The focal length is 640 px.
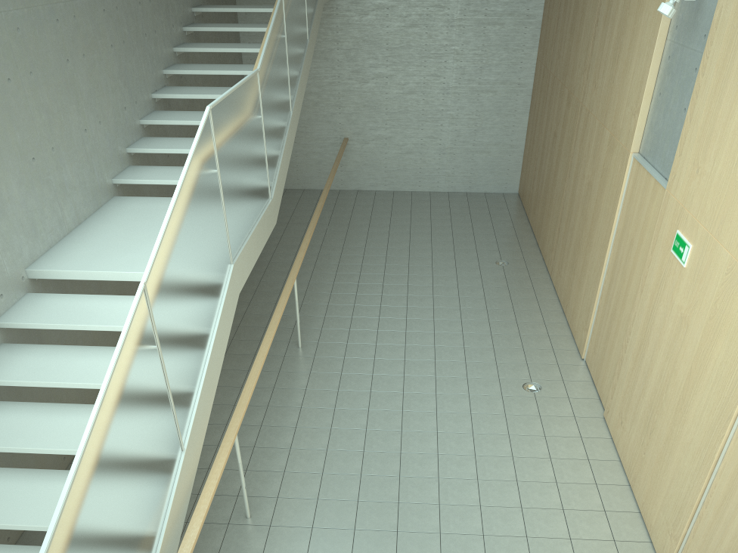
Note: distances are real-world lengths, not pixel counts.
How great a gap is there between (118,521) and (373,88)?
394 inches

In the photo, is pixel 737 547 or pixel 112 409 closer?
pixel 112 409

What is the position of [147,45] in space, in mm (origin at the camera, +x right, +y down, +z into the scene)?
(-2315, -2303, 7721)

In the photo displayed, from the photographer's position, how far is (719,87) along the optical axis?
4.46 metres

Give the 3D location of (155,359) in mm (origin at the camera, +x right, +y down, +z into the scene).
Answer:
(-1100, 416, 3332)

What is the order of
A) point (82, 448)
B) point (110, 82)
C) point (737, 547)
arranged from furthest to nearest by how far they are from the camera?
point (110, 82) > point (737, 547) > point (82, 448)

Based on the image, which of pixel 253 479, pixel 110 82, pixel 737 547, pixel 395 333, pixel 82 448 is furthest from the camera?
pixel 395 333

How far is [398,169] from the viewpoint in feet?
40.3

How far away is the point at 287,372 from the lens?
666cm

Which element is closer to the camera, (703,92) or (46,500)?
(46,500)

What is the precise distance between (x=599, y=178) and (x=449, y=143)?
530 cm

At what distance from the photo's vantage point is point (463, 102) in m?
11.8

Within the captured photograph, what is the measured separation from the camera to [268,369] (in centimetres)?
671

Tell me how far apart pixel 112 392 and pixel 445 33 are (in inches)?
388

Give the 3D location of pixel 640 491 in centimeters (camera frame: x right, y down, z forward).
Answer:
(212, 162, 474)

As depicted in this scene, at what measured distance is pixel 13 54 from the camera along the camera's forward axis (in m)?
5.15

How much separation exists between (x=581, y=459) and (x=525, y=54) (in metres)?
7.90

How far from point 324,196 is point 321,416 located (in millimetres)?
3926

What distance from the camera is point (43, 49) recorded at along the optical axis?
219 inches

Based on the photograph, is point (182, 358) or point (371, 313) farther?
point (371, 313)

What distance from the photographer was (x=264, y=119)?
6.10m

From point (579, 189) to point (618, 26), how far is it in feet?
5.15

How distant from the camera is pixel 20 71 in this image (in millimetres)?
5215
